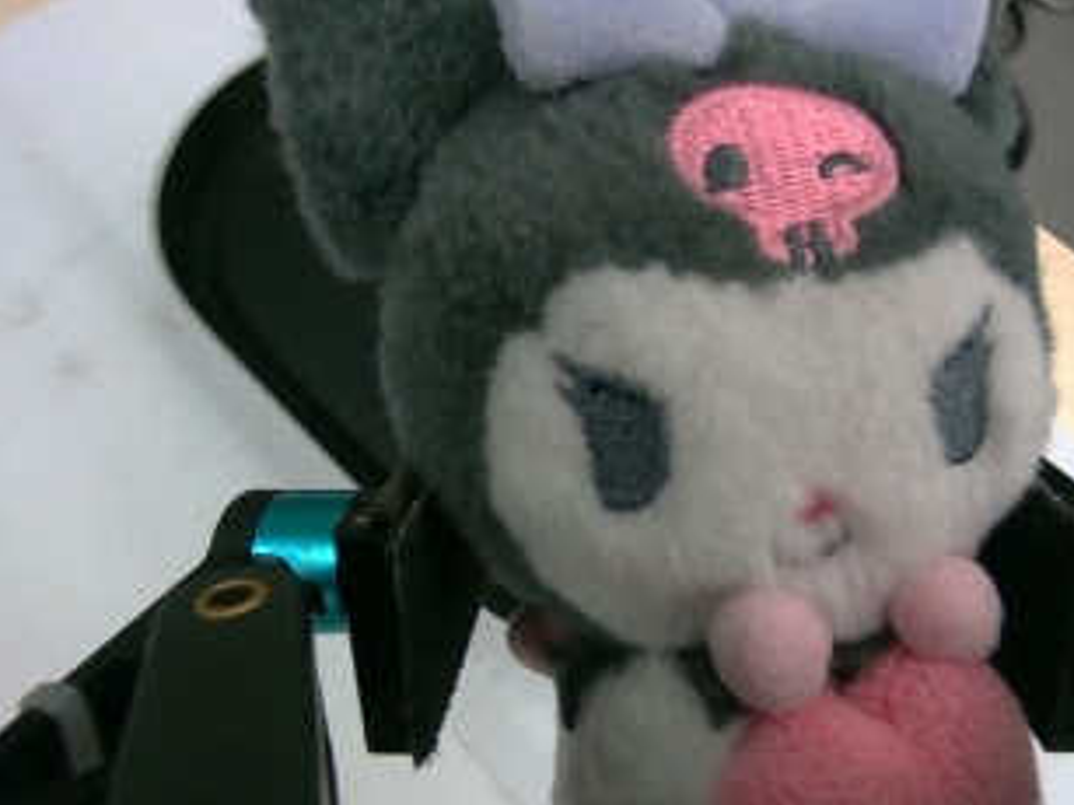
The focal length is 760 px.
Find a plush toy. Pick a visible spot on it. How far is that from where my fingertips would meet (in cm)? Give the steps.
Where the fingertips would meet: at (681, 474), depth ≈ 11.2 cm
Plush toy: at (666, 197), depth ≈ 4.8 cm
Forward = object depth - fingertip depth = 4.8 - 11.2 = -6.4 cm
Right of the fingertips ≈ -0.6 cm
Down from the fingertips ≈ -2.2 cm
Distance = sqrt(forward^2 + right^2 + down^2) = sqrt((-6.4)^2 + (-0.6)^2 + (-2.2)^2) = 6.8 cm
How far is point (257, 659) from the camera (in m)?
0.06
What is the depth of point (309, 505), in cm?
8.3
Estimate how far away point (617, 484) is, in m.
0.05
